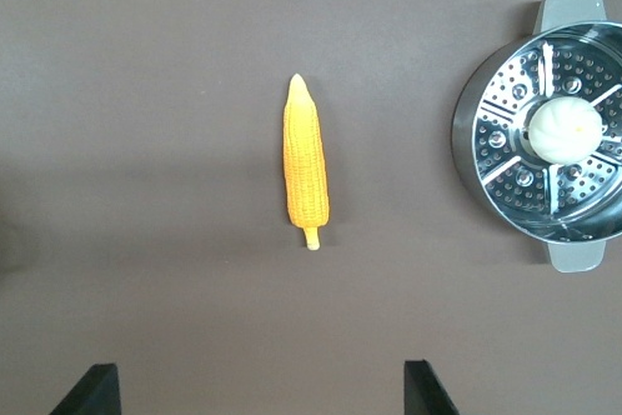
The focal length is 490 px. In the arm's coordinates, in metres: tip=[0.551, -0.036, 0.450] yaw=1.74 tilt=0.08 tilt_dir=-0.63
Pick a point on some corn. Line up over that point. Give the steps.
Corn: at (305, 160)
Spot straight below the gripper: (302, 184)
Error right in the image ≈ 0.003 m
Error up in the image ≈ 0.028 m
Image right, in the arm's axes = (cos(yaw), sin(yaw)) = (cos(1.74), sin(1.74)) = (-0.168, 0.986)
Image up, in the arm's axes = (-sin(yaw), cos(yaw)) = (-0.986, -0.168)
Move = error right * image right + error up * image up = 0.003 * (-0.168, 0.986) + 0.028 * (-0.986, -0.168) = (-0.028, -0.002) m
New position = tip + move = (0.551, -0.036) + (-0.028, -0.002) = (0.523, -0.038) m
Distance to move = sqrt((-0.028)^2 + (-0.002)^2) = 0.028 m
Already lined up (within 0.02 m)? 0.028 >= 0.02, so no
